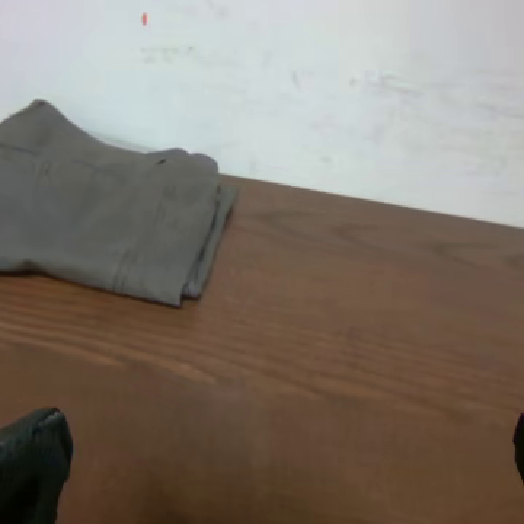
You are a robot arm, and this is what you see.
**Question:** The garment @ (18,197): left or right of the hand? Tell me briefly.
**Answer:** Hmm, left.

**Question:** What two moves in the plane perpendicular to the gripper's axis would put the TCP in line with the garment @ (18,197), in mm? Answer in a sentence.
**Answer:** Move the gripper 250 mm left and 61 mm down.

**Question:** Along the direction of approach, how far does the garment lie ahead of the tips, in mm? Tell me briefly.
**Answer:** Looks like 335 mm.

